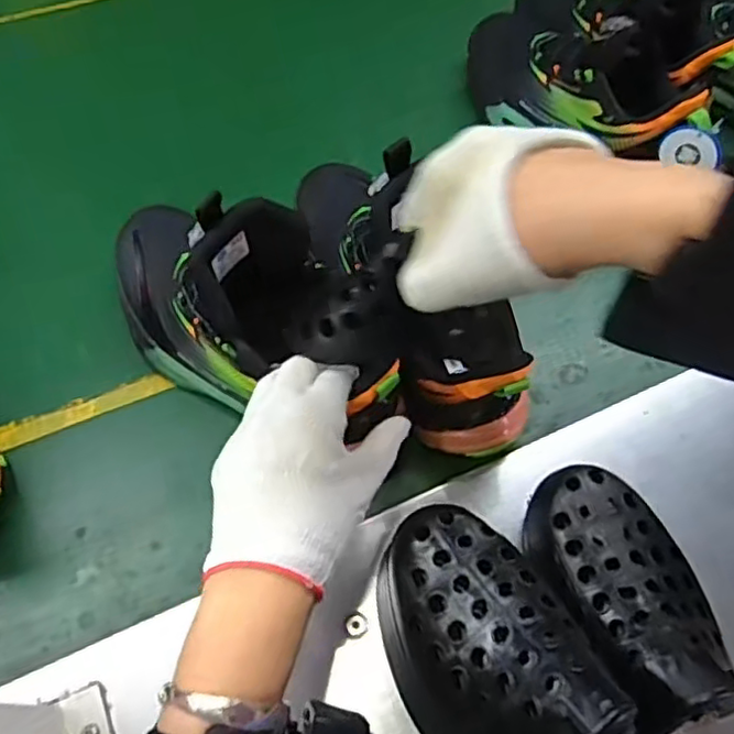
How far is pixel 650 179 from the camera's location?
244 mm

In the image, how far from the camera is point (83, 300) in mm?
584

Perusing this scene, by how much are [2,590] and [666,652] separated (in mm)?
403

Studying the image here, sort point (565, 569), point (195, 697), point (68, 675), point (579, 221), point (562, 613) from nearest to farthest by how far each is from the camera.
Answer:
point (579, 221) < point (195, 697) < point (562, 613) < point (565, 569) < point (68, 675)

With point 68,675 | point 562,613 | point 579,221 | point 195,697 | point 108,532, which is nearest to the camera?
point 579,221

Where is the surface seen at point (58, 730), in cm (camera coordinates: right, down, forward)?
(-17.1, 20.2, 39.1)

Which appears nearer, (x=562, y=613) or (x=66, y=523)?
(x=562, y=613)

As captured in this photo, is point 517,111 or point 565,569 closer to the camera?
point 565,569

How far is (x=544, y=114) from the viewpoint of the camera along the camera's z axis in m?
0.602

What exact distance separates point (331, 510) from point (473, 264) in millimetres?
134

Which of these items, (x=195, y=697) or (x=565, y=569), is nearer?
(x=195, y=697)

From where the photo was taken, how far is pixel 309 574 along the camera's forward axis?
309 mm

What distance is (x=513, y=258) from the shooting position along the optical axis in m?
0.267

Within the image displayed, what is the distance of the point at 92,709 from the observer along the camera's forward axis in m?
0.400

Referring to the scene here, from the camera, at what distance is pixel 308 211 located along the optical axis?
53.9 centimetres

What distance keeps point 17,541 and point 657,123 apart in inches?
22.11

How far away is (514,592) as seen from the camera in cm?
34.3

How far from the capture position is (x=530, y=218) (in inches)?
10.28

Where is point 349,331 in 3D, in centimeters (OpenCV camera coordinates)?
(-0.9, -1.9, 36.6)

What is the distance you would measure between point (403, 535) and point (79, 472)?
258 mm

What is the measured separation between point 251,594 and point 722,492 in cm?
34.4

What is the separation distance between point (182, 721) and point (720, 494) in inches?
14.85

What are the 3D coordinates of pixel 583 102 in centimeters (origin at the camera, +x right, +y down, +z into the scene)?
(18.5, -22.5, 57.2)
